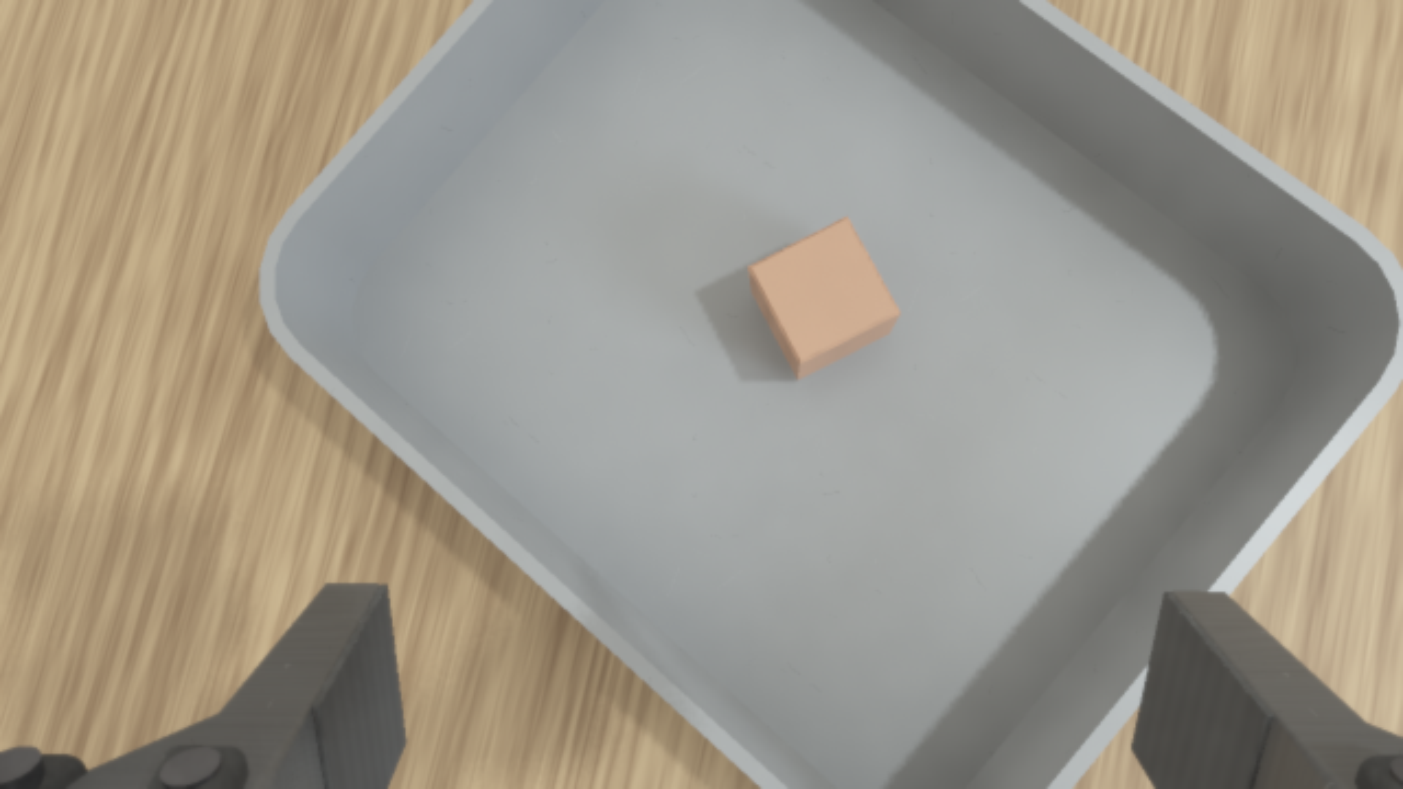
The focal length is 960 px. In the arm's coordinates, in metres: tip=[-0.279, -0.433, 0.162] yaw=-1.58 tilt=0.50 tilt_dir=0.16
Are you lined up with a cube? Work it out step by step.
Cube: pixel (823, 299)
Spot straight below the gripper: (781, 577)
Error right in the picture ≈ 0.013 m
Error up in the picture ≈ 0.084 m
Picture right, in the arm's axes = (cos(yaw), sin(yaw)) = (cos(-1.58), sin(-1.58)) = (-0.009, -1.000)
Picture up, in the arm's axes = (-sin(yaw), cos(yaw)) = (1.000, -0.009)
Move = error right × picture right + error up × picture up = 0.013 × (-0.009, -1.000) + 0.084 × (1.000, -0.009) = (0.084, -0.014) m
Goal = tip + move = (-0.279, -0.433) + (0.084, -0.014) = (-0.195, -0.447) m
Length of the move = √(0.084² + (-0.014)²) = 0.085 m
Lined up (within 0.02 m)? 0.085 ≥ 0.02, so no
